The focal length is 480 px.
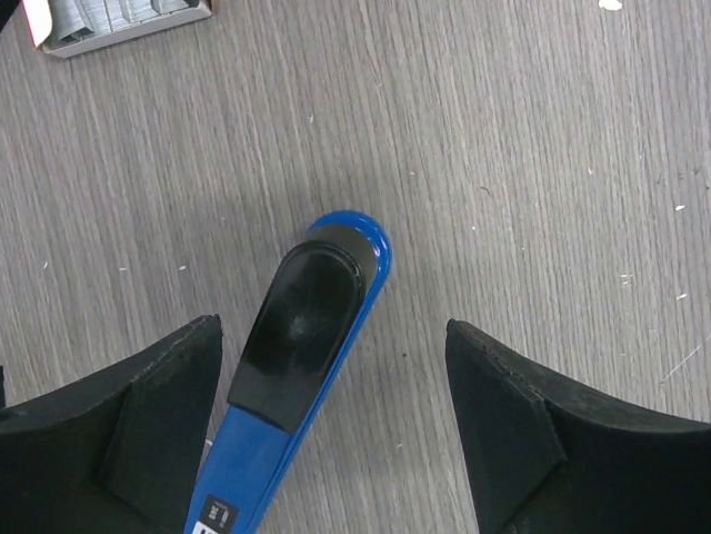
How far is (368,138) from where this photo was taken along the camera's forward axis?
0.629ft

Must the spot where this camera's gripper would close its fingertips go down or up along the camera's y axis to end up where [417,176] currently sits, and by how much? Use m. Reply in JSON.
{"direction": "up", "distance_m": 0.055}

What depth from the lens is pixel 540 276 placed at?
0.193 meters

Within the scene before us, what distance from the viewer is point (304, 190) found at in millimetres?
196

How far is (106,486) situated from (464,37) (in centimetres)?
18.5

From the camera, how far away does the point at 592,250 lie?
0.191 metres

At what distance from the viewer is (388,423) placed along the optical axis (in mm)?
204

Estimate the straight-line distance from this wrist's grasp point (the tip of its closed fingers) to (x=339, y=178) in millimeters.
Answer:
71

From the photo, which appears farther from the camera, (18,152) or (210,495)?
(18,152)

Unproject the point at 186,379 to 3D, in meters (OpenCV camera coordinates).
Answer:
(-0.039, 0.026, 0.109)

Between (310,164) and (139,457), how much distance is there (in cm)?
13.6

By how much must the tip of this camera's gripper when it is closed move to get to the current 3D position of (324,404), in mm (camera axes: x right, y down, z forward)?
(-6, 40, 56)

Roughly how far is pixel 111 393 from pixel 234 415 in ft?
0.256

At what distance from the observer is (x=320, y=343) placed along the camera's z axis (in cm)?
14.1

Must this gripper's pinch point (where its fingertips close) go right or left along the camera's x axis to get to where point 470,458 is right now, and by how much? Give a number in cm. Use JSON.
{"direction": "right", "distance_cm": 3.5}

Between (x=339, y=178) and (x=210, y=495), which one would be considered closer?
(x=210, y=495)

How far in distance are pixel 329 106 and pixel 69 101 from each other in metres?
0.111

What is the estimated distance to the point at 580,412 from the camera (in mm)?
74

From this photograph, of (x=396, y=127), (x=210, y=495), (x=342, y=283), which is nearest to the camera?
(x=342, y=283)

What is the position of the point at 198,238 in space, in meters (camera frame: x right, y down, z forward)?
(-0.066, -0.012, 0.201)

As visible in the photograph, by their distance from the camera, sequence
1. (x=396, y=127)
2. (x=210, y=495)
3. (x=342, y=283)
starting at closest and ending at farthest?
(x=342, y=283) < (x=210, y=495) < (x=396, y=127)

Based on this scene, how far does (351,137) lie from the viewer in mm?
192

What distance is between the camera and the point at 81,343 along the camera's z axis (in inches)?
8.24

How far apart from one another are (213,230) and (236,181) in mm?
23

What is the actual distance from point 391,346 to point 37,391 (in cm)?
16.3

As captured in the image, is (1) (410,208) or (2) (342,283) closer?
(2) (342,283)

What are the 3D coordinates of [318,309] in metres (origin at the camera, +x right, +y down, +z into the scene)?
(-0.011, 0.012, 0.139)
